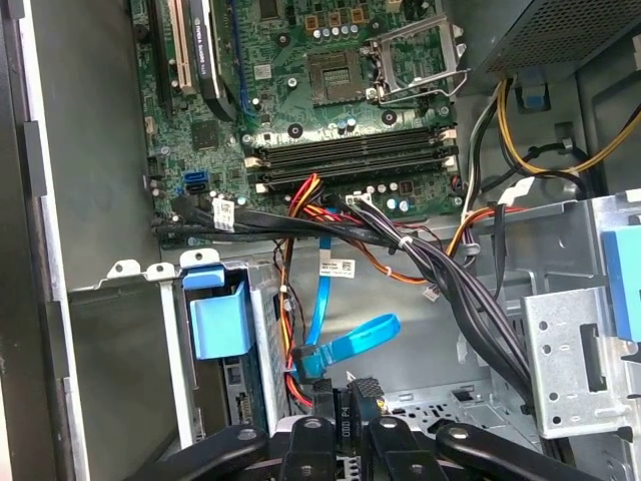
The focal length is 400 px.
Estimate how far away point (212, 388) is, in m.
0.18
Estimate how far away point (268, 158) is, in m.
0.31
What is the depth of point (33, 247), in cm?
16.1
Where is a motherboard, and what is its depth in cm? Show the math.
Location: (267, 94)
Endpoints: (143, 110), (453, 110)
Apparent span = 453 - 143 = 310 px
Actual span ≈ 24.6 cm
Depth = focal length * actual span / apparent span = 400 * 24.6 / 310 = 31.7 cm
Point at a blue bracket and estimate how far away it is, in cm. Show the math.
Location: (622, 243)
Endpoints: (621, 227), (621, 338)
Apparent span = 338 - 227 = 111 px
Actual span ≈ 4.5 cm
Depth = focal length * actual span / apparent span = 400 * 4.5 / 111 = 16.2 cm
